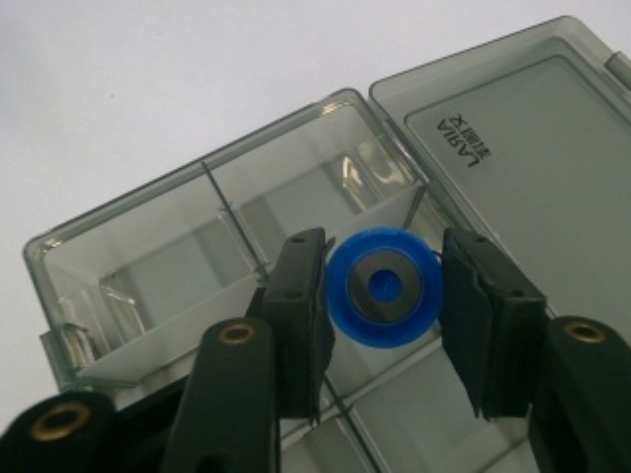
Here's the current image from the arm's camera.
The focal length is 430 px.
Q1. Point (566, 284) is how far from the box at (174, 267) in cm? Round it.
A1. approx. 17 centimetres

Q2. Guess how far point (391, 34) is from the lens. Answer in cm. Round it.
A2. approx. 23 centimetres

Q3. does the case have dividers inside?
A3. Yes, it does.

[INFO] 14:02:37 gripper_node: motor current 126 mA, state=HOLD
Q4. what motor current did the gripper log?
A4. The gripper logged a motor current of 126 mA.

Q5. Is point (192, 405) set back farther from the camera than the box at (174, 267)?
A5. no

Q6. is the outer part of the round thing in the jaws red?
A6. No, it's blue.

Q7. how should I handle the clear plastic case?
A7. Grip it lightly by the outer walls so the thin plastic doesn't crack.

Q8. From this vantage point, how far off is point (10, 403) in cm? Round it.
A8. approx. 17 centimetres

